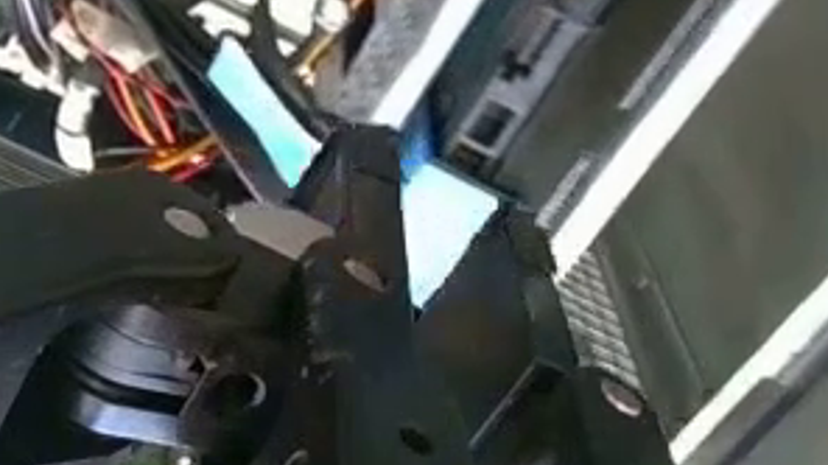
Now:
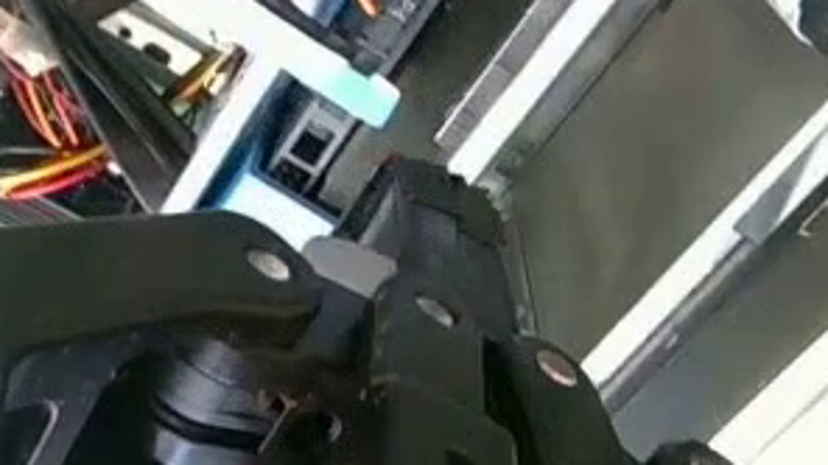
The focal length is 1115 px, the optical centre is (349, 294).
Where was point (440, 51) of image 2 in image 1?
[626, 17]
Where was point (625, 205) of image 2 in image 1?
[754, 163]
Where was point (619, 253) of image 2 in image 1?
[757, 213]
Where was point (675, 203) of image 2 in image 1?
[821, 157]
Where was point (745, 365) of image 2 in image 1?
out of view
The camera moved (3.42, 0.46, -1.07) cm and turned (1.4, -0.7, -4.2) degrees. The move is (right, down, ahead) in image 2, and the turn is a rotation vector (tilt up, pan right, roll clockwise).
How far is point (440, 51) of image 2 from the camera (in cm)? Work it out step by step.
Same point in image 1: (626, 17)
Lens distortion: small
With the camera's turn undone = (626, 17) rotated by (-1.4, 0.7, 4.2) degrees = (657, 66)
Shift in x = 657 − 440 = 217 px
Pixels from centre = 657 − 349 = 308 px
Depth = (focal length × move right − pixels from centre × move ahead) ÷ shift = (1115 × 3.42 − 308 × (-1.07)) ÷ 217 = (3813.3 − (-329.56)) ÷ 217 = 4142.86 ÷ 217 = 19.1 cm
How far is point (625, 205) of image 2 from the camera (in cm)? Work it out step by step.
Same point in image 1: (754, 163)
Lens distortion: small
With the camera's turn undone = (754, 163) rotated by (-1.4, 0.7, 4.2) degrees = (776, 221)
Shift in x = 776 − 625 = 151 px
Pixels from centre = 776 − 349 = 427 px
Depth = (focal length × move right − pixels from centre × move ahead) ÷ shift = (1115 × 3.42 − 427 × (-1.07)) ÷ 151 = (3813.3 − (-456.89)) ÷ 151 = 4270.19 ÷ 151 = 28.3 cm
